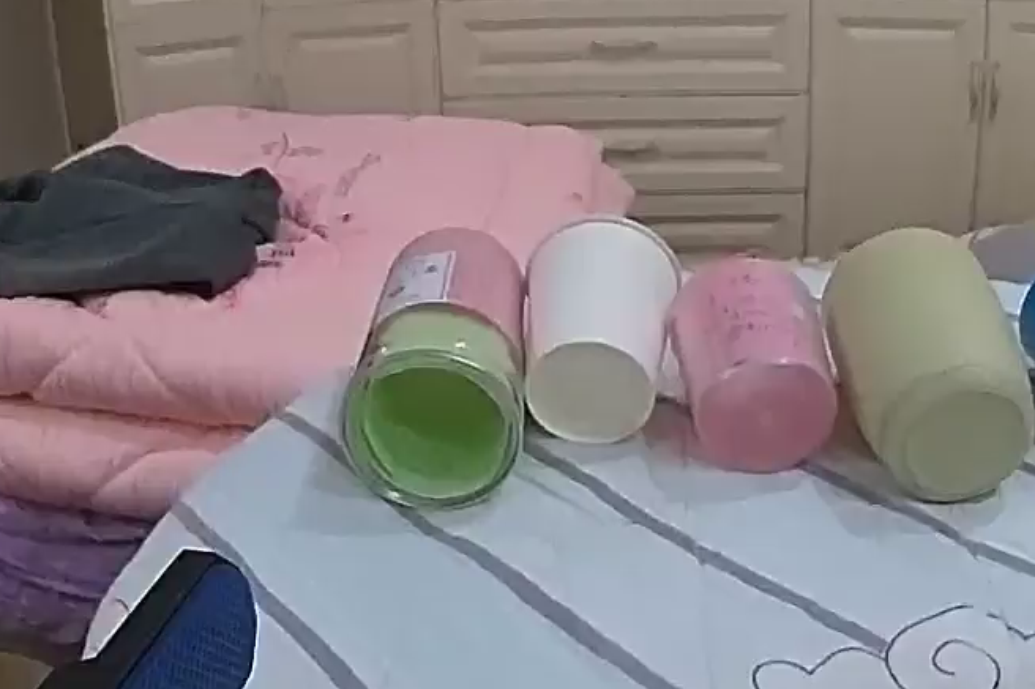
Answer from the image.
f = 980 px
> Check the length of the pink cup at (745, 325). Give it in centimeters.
~9.0 centimeters.
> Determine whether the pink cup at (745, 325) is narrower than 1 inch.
No.
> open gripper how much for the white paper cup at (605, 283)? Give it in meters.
~0.055 meters.
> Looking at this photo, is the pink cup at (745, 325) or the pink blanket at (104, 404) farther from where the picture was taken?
The pink blanket.
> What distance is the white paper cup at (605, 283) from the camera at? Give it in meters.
~0.410 meters.
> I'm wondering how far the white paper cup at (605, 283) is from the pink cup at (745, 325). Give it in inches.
~2.6 inches.
